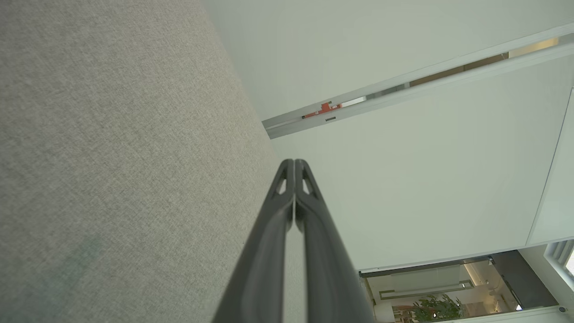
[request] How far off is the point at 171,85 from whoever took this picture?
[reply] 22.6 cm.
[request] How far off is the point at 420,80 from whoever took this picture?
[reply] 67.3 cm.
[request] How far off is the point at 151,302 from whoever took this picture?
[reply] 15.7 cm.
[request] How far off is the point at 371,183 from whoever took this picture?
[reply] 88.3 cm.
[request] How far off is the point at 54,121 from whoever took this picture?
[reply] 12.7 cm.
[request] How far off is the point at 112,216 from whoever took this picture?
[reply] 14.7 cm.
